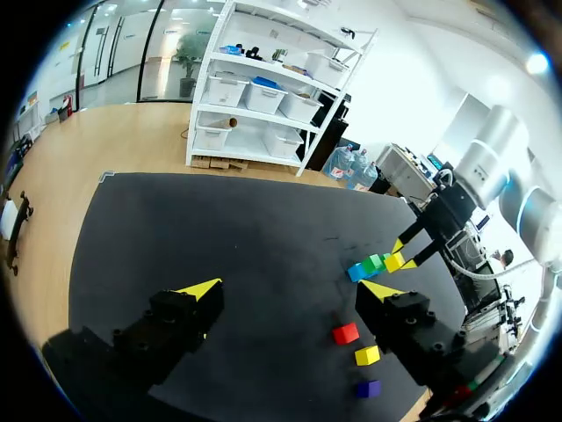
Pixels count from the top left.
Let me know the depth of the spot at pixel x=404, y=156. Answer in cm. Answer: Depth: 211.4 centimetres.
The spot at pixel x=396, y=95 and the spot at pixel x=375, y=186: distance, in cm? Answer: The distance is about 139.7 centimetres.
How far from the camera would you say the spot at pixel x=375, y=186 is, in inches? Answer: Estimated at 85.1 inches.
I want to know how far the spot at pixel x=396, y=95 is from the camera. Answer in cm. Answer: The spot at pixel x=396, y=95 sits about 185.3 centimetres away.
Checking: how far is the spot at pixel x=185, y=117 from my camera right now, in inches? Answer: 74.9 inches.
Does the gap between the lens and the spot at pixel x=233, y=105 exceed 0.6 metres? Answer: Yep
